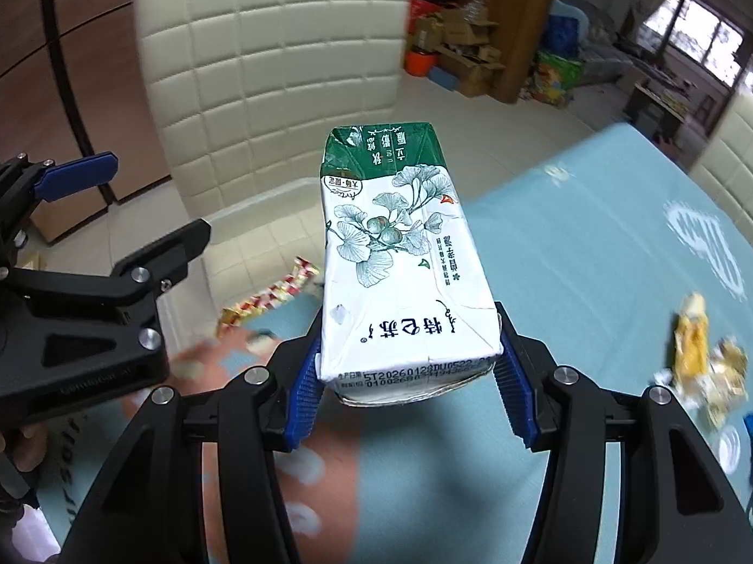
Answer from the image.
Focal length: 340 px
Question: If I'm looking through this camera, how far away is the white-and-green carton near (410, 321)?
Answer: About 3.6 inches.

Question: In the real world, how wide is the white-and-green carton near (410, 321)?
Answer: About 1.9 inches.

